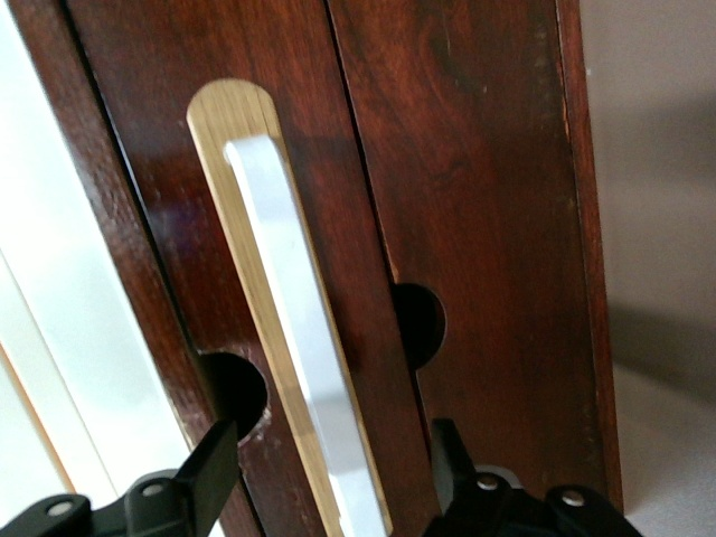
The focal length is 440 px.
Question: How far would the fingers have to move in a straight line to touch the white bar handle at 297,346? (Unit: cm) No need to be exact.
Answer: 4 centimeters

